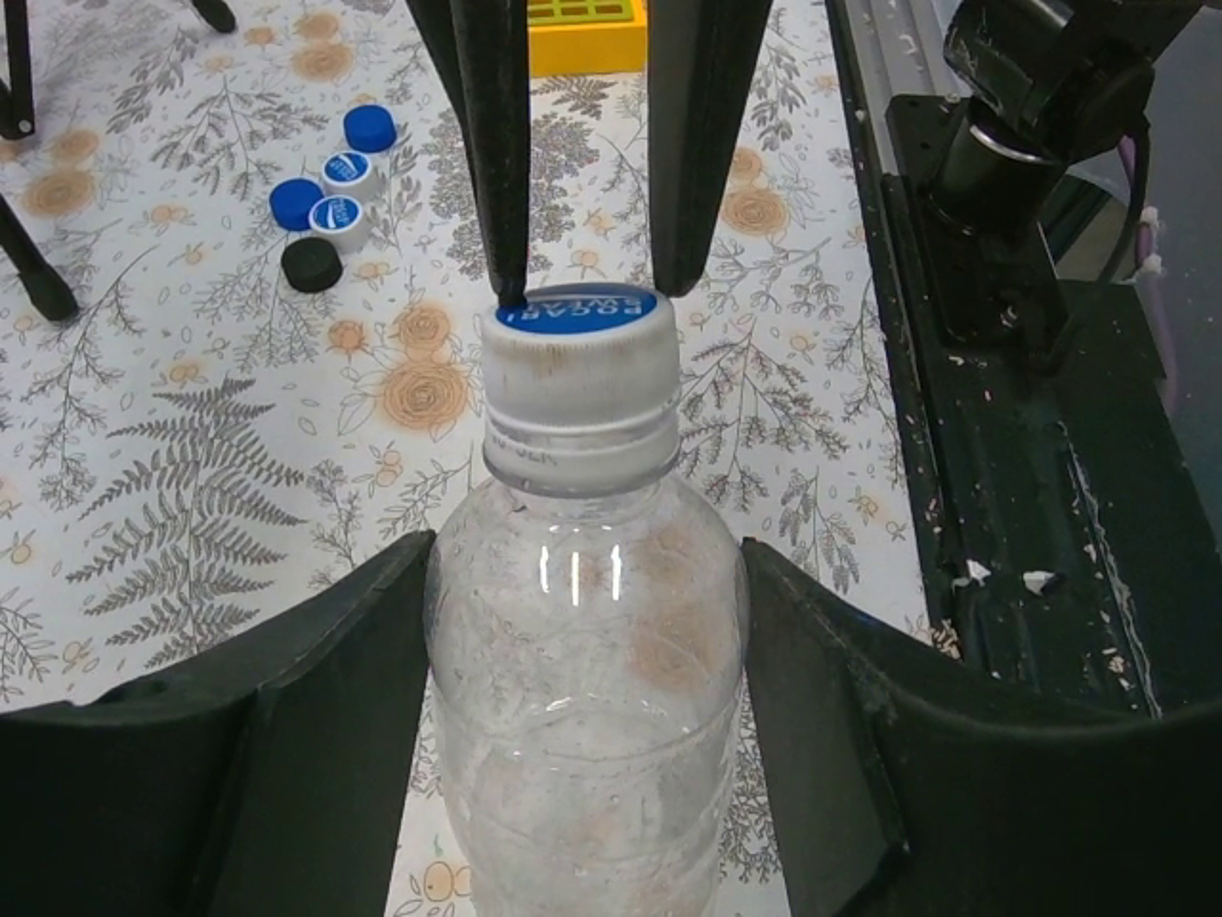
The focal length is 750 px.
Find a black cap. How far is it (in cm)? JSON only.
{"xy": [312, 266], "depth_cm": 39.3}
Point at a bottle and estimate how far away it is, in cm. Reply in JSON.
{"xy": [587, 591], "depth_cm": 11.6}
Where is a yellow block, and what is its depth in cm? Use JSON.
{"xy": [587, 46], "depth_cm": 47.8}
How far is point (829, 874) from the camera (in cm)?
9.0
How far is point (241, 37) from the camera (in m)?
0.50
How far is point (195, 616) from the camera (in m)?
0.31
